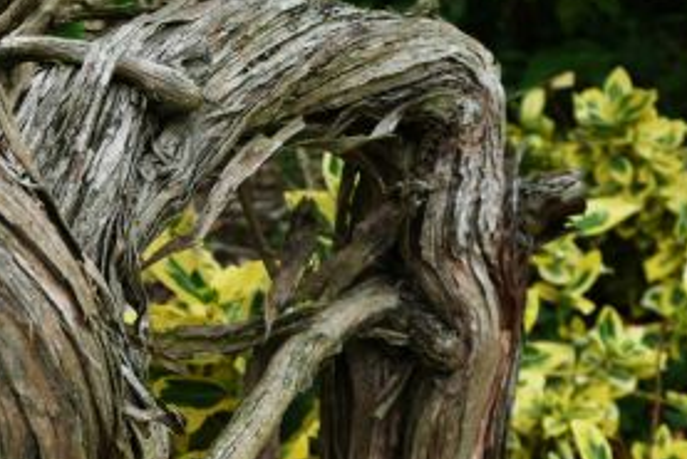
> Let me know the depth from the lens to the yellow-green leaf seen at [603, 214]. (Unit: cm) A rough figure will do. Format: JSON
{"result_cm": 136}
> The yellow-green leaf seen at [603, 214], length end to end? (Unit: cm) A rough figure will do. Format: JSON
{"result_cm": 5}
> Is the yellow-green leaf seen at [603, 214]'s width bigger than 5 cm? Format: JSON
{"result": false}
